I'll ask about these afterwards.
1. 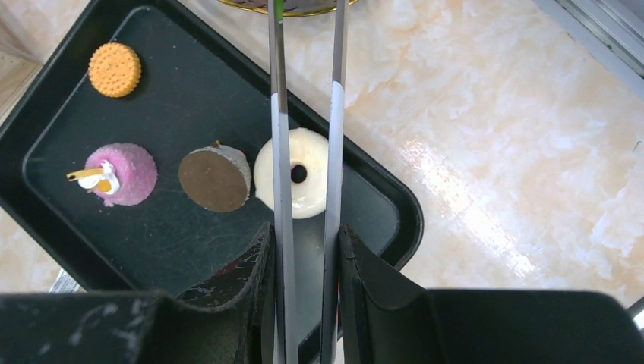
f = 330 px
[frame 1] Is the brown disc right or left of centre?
left

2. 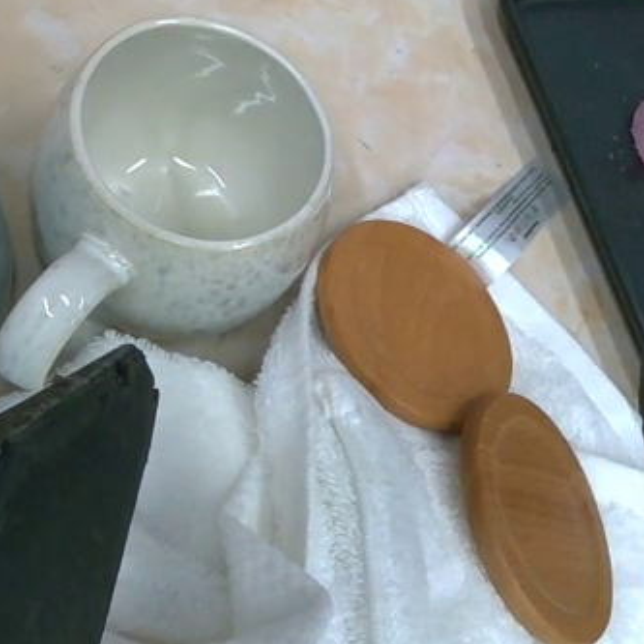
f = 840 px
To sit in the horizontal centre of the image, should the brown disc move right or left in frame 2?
left

